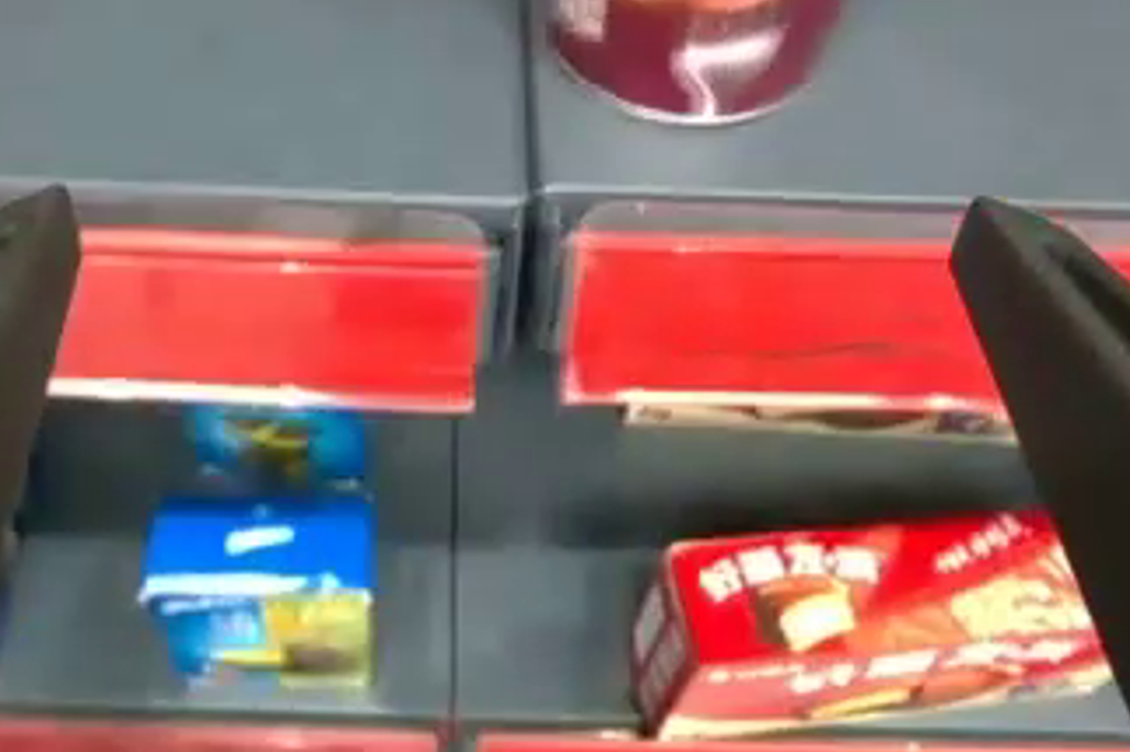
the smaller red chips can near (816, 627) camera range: 49 cm
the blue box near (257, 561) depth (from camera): 49 cm
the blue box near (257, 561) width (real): 10 cm
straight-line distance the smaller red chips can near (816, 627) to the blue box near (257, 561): 24 cm
